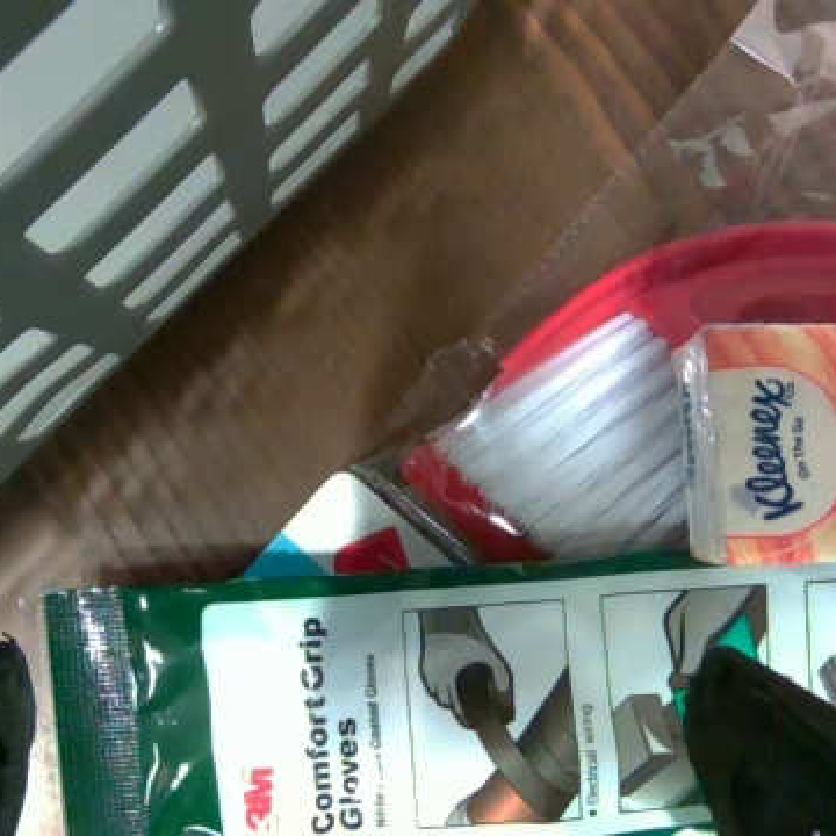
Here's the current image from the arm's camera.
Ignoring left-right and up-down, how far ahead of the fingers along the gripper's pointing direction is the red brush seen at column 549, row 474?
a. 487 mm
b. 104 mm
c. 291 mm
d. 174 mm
b. 104 mm
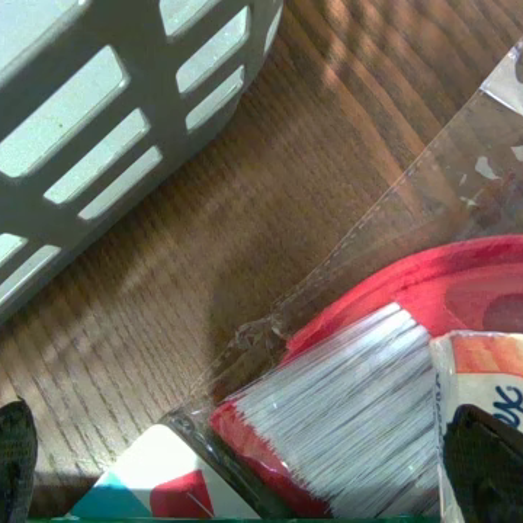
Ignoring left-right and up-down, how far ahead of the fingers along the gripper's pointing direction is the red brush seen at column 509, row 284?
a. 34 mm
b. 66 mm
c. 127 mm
b. 66 mm
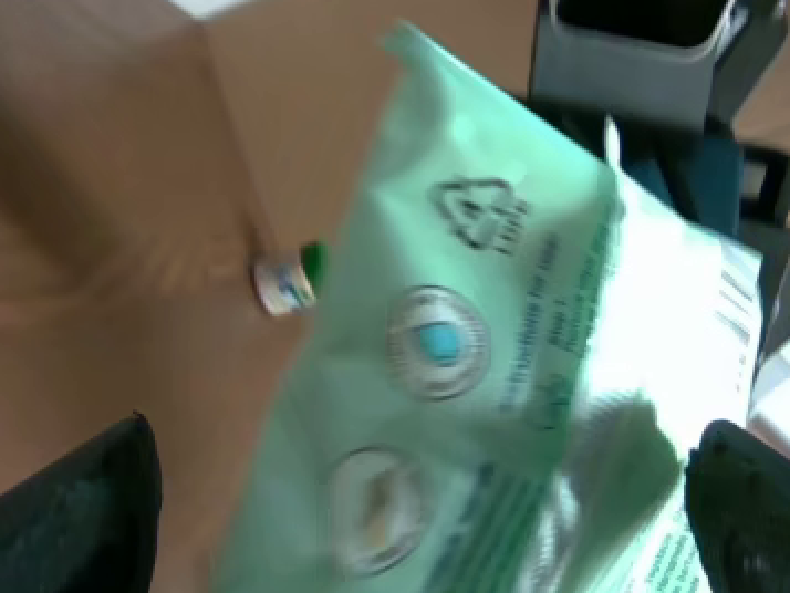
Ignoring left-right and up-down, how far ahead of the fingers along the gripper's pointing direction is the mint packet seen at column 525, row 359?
8 mm
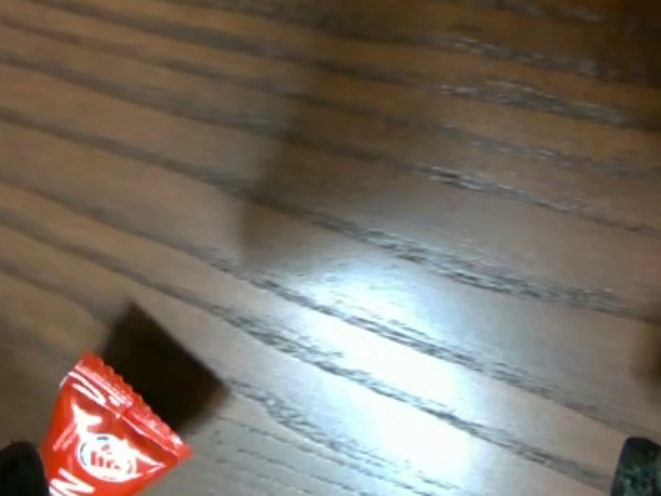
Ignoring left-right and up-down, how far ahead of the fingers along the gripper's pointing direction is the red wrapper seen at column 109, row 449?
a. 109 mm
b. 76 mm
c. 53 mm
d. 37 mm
d. 37 mm
